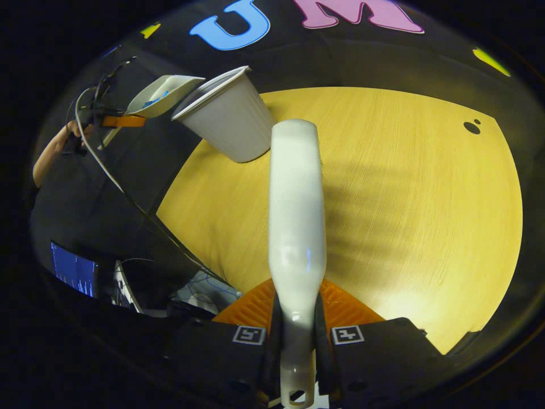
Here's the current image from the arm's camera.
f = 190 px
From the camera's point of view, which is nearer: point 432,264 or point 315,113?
point 432,264
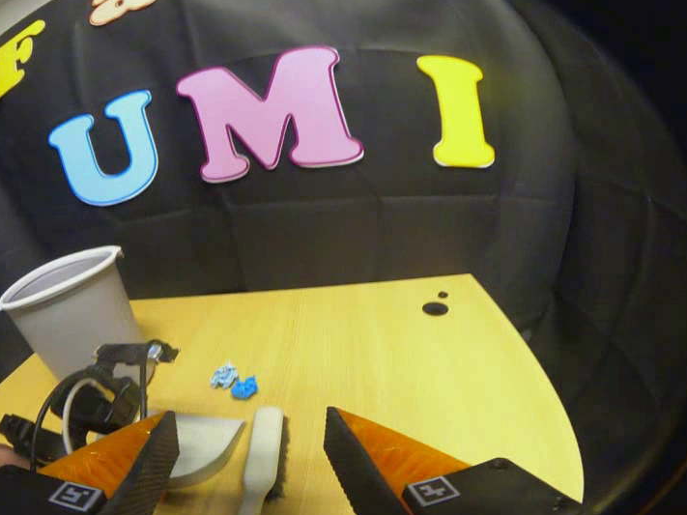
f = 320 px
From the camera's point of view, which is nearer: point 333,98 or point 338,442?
point 338,442
